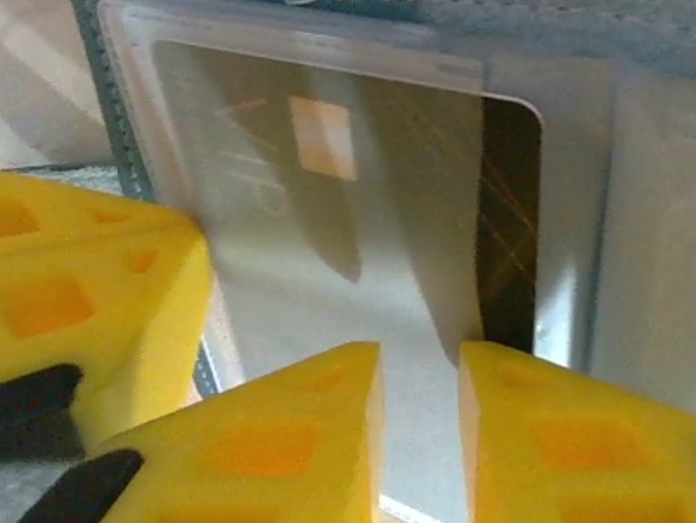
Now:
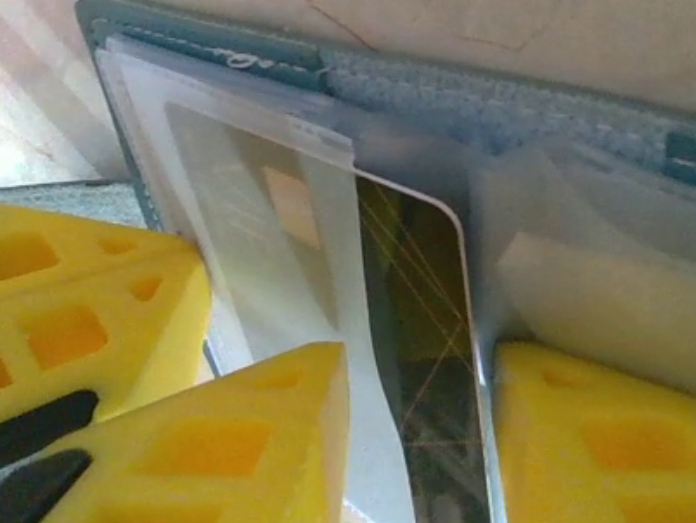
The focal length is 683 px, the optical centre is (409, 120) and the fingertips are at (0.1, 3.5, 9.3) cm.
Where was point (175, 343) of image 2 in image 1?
[172, 319]
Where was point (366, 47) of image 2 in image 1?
out of view
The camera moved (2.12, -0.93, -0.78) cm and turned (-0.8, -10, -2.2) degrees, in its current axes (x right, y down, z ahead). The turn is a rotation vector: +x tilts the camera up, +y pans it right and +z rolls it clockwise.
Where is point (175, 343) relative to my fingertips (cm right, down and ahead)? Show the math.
Match in image 1: (172, 319)
Lens distortion: small
Corrected for the turn = (172, 319) rotated by (0.8, 10, 2.2) degrees = (293, 294)
Disparity in x = 293 - 175 = 118 px
Pixels from centre = 293 - 409 = -116 px
Depth = (focal length * move right - pixels from centre * move ahead) / disparity = (683 * 2.12 - (-116) * (-0.78)) / 118 = (1447.96 - 90.48) / 118 = 1357.48 / 118 = 11.5 cm
Right of the camera = (x - centre x) * depth / focal length = (175 - 409) * 11.5 / 683 = -3.9 cm
Down from the camera = (y - centre y) * depth / focal length = (343 - 120) * 11.5 / 683 = 3.8 cm
Offset = (right, down, depth) - fingertips = (-3.9, 3.8, 11.5) - (0.1, 3.5, 9.3) = (-4.0, 0.3, 2.2) cm
Between the fingers? no
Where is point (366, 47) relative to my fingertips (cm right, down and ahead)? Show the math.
Match in image 1: out of view, so can't triangulate
Estimated depth ~ 8.4 cm
Right of the camera = (x - centre x) * depth / focal length = (366 - 409) * 8.4 / 683 = -0.5 cm
Down from the camera = (y - centre y) * depth / focal length = (47 - 120) * 8.4 / 683 = -0.9 cm
Offset = (right, down, depth) - fingertips = (-0.5, -0.9, 8.4) - (0.1, 3.5, 9.3) = (-0.6, -4.4, -0.9) cm
Between the fingers? no
